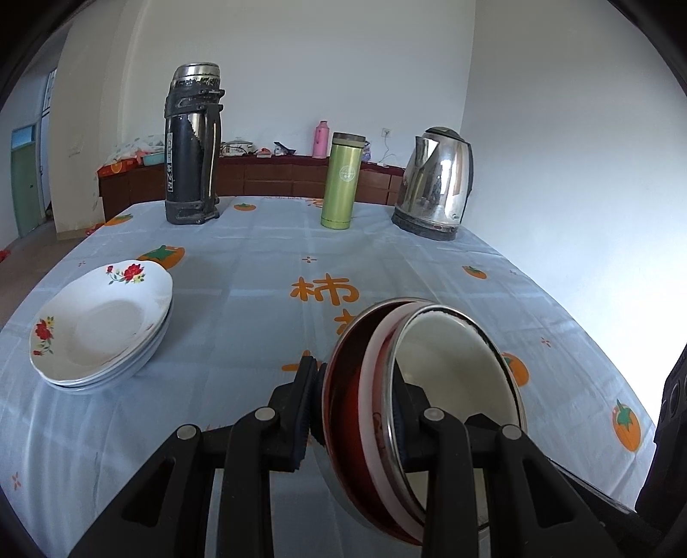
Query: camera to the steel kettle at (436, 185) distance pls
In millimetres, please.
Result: 501
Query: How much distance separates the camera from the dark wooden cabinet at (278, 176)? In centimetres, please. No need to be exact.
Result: 193
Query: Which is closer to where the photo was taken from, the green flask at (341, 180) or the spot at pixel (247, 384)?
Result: spot at pixel (247, 384)
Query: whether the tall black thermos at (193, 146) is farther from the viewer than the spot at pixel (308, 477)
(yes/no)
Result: Yes.
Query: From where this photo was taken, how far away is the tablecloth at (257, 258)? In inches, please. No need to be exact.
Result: 14
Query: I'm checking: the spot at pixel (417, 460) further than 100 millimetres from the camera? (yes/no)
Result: No.
